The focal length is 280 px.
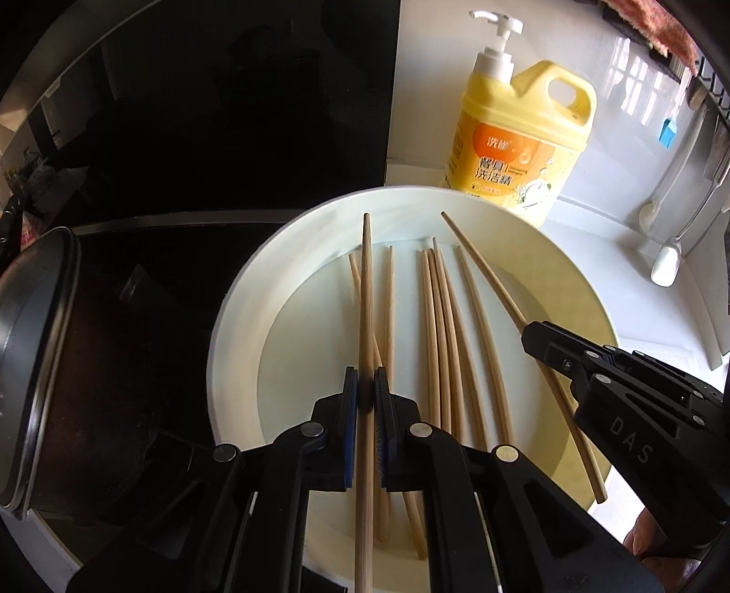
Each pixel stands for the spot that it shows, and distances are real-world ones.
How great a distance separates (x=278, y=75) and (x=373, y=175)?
13.7 cm

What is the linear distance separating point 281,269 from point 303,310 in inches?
1.47

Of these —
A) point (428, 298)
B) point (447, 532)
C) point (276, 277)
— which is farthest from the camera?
point (428, 298)

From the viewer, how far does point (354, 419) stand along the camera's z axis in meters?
0.09

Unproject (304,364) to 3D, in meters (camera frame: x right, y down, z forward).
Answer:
(-0.043, 0.042, 0.193)

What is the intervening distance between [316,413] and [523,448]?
0.17m

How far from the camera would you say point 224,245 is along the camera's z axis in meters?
0.28

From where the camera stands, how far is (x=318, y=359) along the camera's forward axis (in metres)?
0.20

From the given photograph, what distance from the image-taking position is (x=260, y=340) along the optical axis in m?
0.19

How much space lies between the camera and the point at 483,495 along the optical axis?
0.06m

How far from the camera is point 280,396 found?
0.589ft

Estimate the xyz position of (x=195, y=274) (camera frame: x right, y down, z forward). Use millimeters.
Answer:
(-184, -33, 262)

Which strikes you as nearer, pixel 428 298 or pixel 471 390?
pixel 471 390

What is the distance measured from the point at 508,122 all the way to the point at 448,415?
0.784ft

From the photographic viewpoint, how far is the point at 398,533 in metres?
0.13

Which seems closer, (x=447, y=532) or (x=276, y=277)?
(x=447, y=532)

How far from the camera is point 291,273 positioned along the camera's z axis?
8.34 inches
